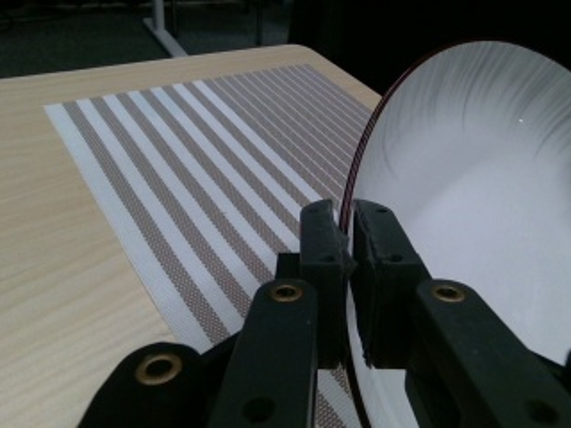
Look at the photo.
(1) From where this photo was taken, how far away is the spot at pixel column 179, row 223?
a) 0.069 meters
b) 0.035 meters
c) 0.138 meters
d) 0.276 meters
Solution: d
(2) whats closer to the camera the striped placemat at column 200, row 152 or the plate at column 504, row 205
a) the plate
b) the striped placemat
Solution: a
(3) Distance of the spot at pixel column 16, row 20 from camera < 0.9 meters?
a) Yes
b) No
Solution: b
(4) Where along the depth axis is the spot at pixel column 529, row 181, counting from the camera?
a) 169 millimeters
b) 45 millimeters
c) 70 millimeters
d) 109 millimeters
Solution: a
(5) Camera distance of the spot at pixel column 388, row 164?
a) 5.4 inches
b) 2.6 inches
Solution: a
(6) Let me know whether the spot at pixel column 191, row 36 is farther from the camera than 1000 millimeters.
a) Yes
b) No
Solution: a
